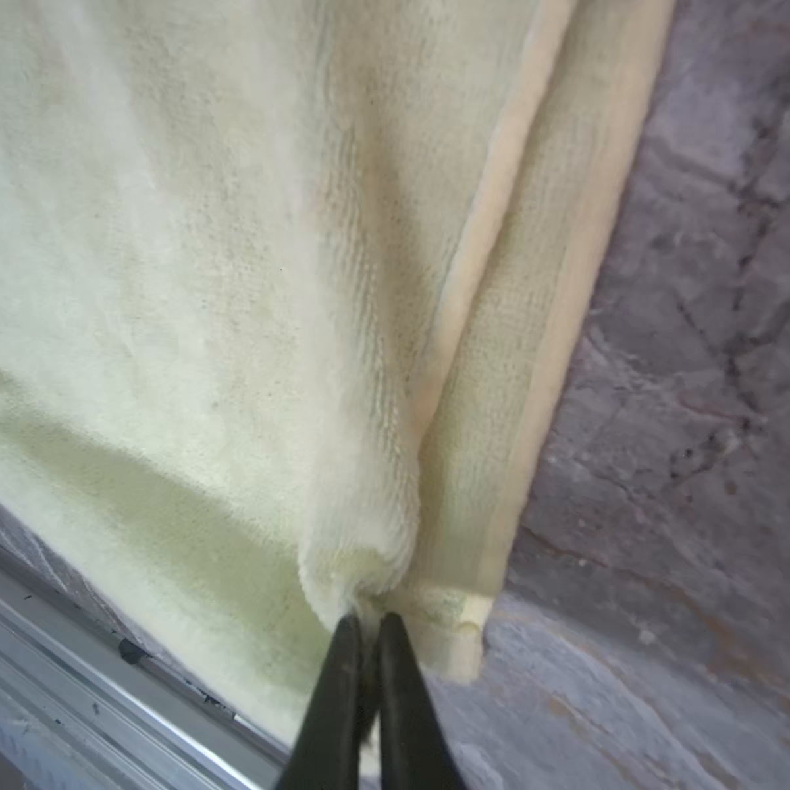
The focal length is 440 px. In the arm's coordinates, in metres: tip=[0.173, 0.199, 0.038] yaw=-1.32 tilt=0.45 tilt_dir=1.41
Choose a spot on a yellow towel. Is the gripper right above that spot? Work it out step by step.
Yellow towel: at (230, 237)
Where the gripper would land: (389, 595)
Gap right in the image: about -0.039 m
Gap up in the image: about 0.077 m
Image right, in the arm's axes = (cos(yaw), sin(yaw)) = (cos(-1.32), sin(-1.32)) = (0.248, -0.969)
Image up, in the arm's axes = (-sin(yaw), cos(yaw)) = (0.969, 0.248)
Move = gap right * image right + gap up * image up = -0.039 * (0.248, -0.969) + 0.077 * (0.969, 0.248) = (0.065, 0.057) m
New position = tip + move = (0.173, 0.199) + (0.065, 0.057) = (0.238, 0.256) m
Length of the move = sqrt(0.065^2 + 0.057^2) = 0.086 m
Lined up (within 0.02 m)? 0.086 >= 0.02, so no
